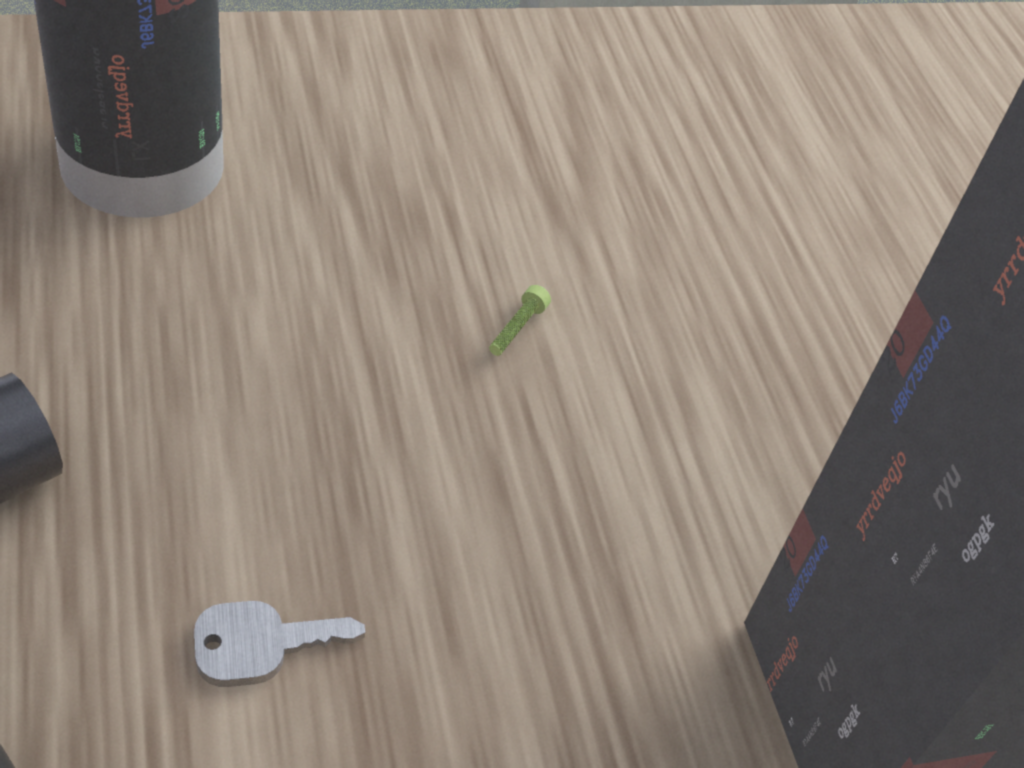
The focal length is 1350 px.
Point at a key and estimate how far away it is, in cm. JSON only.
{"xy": [259, 641], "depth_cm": 30.1}
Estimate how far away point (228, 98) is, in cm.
42.6
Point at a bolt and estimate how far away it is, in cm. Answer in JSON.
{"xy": [530, 306], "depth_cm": 37.7}
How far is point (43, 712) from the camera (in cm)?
28.7
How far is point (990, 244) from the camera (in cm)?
21.6
